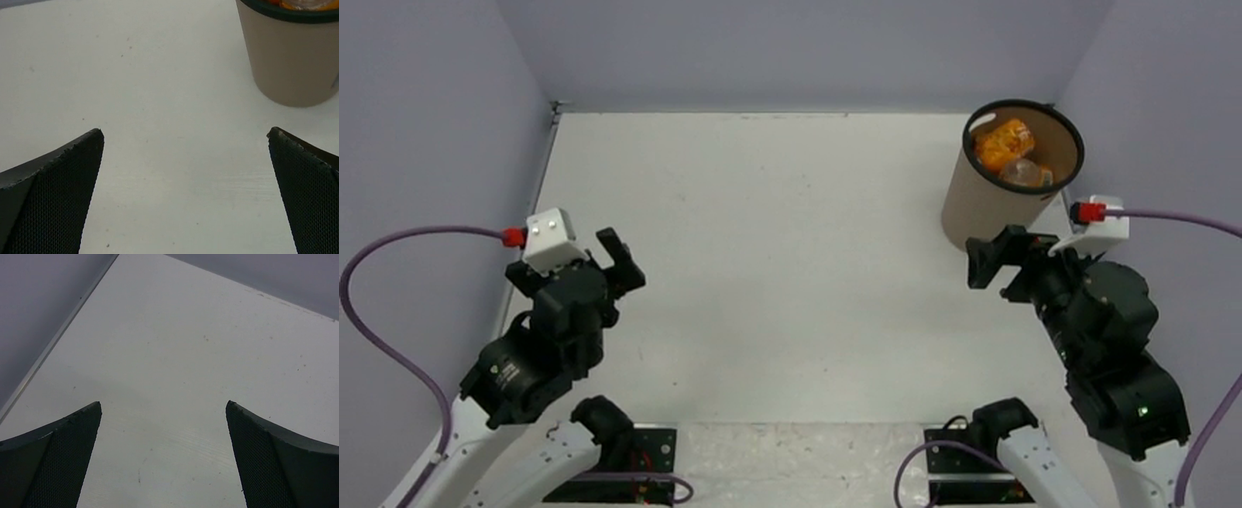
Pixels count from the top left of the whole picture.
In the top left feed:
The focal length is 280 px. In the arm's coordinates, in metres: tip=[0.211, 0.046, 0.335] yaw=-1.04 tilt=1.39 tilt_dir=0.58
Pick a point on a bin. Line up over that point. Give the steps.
Bin: at (300, 54)
Where the gripper would land: (243, 206)
Offset right in the picture ≈ 0.095 m
Offset up in the picture ≈ 0.139 m
Picture right, in the arm's axes = (cos(yaw), sin(yaw)) = (cos(-1.04), sin(-1.04)) = (0.506, -0.862)
Picture up, in the arm's axes = (-sin(yaw), cos(yaw)) = (0.862, 0.506)
Move = offset right · picture right + offset up · picture up = 0.095 · (0.506, -0.862) + 0.139 · (0.862, 0.506) = (0.168, -0.012) m
New position = tip + move = (0.211, 0.046) + (0.168, -0.012) = (0.379, 0.034) m
Distance to move = √(0.168² + (-0.012)²) = 0.168 m
Already lined up (within 0.02 m)? 0.168 ≥ 0.02, so no
